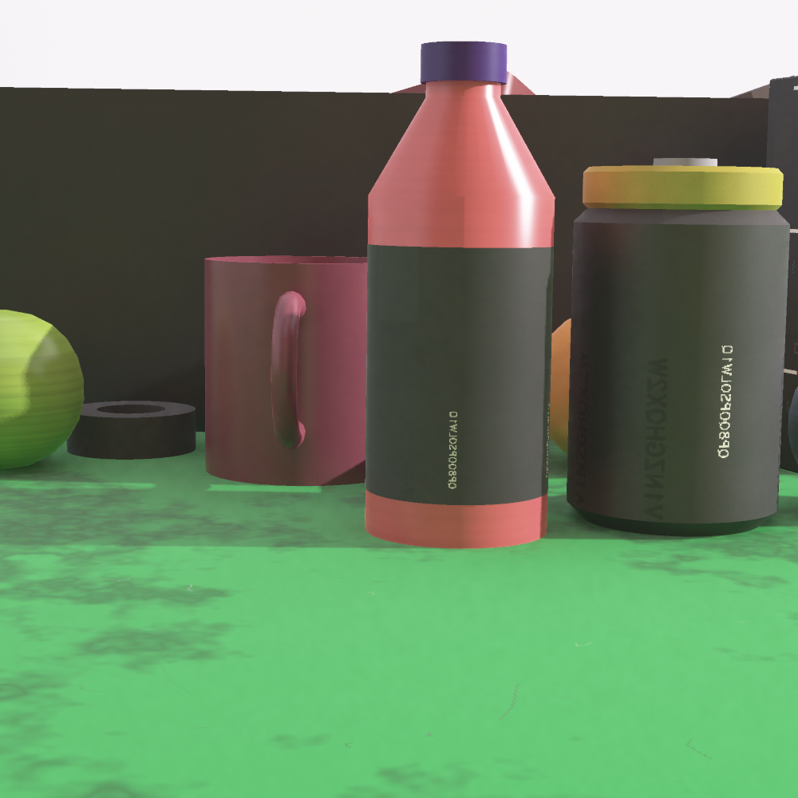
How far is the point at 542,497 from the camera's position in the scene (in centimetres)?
55.2

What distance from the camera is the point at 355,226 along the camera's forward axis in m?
0.786

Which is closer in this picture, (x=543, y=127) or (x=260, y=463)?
(x=260, y=463)

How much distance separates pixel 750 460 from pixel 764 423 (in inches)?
0.58

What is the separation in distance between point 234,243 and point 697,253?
0.307 metres

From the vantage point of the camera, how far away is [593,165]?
30.98 inches

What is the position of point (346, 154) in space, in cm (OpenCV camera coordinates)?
(-2.6, -12.1, 78.2)

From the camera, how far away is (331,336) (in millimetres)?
643

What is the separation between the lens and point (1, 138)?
2.540ft

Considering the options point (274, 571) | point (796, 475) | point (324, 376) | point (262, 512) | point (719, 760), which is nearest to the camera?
point (719, 760)

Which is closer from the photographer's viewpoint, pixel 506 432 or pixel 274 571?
pixel 274 571

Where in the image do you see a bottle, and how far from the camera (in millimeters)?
(459,318), 525 millimeters

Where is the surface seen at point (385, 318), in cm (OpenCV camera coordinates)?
(-0.4, -2.8, 53.8)

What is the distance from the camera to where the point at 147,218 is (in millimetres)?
782

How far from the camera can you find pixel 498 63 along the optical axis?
0.538m

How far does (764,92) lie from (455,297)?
1.735 ft

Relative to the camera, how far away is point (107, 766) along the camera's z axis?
1.071 feet

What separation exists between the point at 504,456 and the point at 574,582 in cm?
6.1
